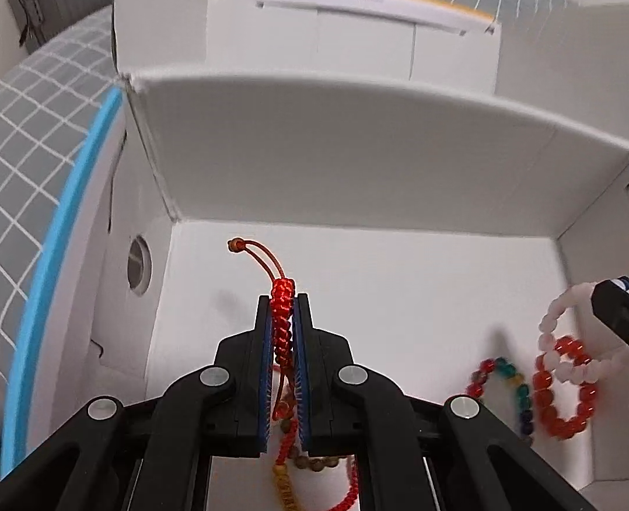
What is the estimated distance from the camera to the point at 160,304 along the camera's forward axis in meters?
0.21

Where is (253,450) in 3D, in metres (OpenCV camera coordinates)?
(-0.011, 0.040, 0.064)

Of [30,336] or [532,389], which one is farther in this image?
[532,389]

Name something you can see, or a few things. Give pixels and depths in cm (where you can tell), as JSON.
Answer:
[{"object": "red braided cord bracelet", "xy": [282, 313]}, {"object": "open white cardboard box", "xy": [401, 167], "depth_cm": 19.9}]

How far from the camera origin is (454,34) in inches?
13.08

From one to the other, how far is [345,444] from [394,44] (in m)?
0.39

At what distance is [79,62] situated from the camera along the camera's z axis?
0.32 metres

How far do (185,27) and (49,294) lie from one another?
0.784 ft

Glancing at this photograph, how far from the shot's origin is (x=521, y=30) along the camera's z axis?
0.29 metres

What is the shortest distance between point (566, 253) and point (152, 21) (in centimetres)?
36.0

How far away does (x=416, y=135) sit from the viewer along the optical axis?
0.18m

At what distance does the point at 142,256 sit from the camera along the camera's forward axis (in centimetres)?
18.7

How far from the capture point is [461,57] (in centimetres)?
34.4

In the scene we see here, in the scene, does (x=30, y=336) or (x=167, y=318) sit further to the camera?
(x=167, y=318)

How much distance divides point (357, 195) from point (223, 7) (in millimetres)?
262

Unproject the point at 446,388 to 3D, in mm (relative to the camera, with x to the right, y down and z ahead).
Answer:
(85, 86, 208)

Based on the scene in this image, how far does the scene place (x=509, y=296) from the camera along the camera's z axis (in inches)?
9.58

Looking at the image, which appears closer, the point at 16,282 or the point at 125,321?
the point at 125,321
